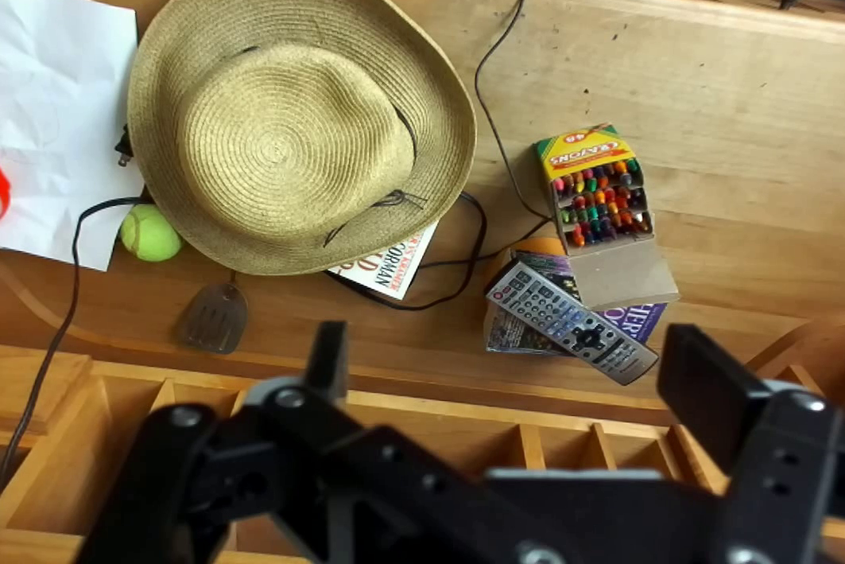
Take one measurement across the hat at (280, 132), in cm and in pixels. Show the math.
Real span ≈ 32.6 cm
Opposite edges: (129, 132), (475, 132)
Span in pixels = 475 − 129 = 346 px
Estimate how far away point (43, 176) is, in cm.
59.7
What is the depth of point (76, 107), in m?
0.558
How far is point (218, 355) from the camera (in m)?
0.720
